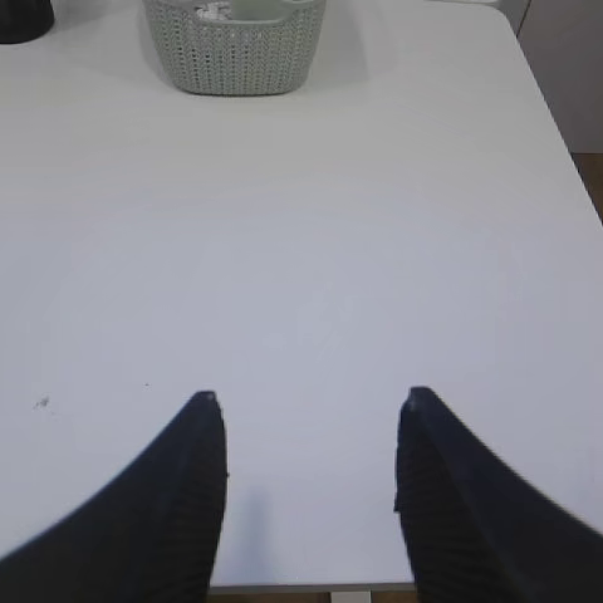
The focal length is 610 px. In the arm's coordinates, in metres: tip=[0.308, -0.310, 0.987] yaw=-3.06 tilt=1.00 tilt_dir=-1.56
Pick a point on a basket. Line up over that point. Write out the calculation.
Basket: pixel (235, 50)
Going straight down, the gripper lands at: (257, 571)
Error right in the image: about -0.029 m
Error up in the image: about 0.381 m
Image right, in the arm's axes = (cos(yaw), sin(yaw)) = (cos(-3.06), sin(-3.06)) = (-0.997, -0.082)
Image up, in the arm's axes = (-sin(yaw), cos(yaw)) = (0.082, -0.997)
Move = error right * image right + error up * image up = -0.029 * (-0.997, -0.082) + 0.381 * (0.082, -0.997) = (0.060, -0.377) m
Target = tip + move = (0.308, -0.310) + (0.060, -0.377) = (0.368, -0.687) m
Length of the move = sqrt(0.060^2 + (-0.377)^2) = 0.382 m
Lined up before moving (within 0.02 m)? 0.382 >= 0.02, so no
